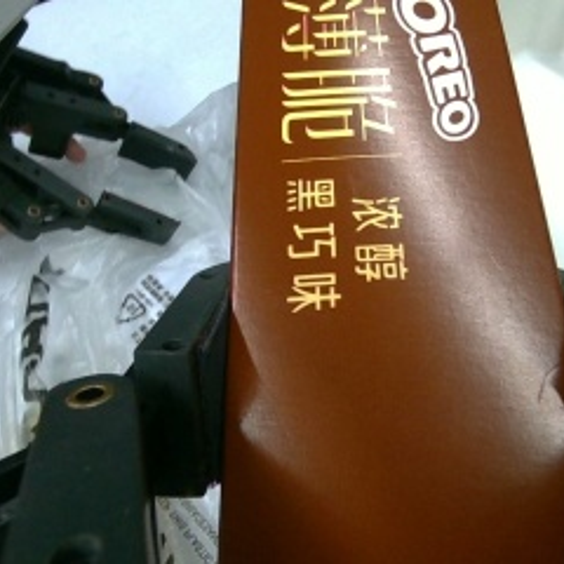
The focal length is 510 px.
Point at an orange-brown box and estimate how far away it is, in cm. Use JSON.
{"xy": [410, 454], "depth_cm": 7.5}
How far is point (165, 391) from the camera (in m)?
0.070
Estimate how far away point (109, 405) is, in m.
0.064
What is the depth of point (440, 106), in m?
0.095
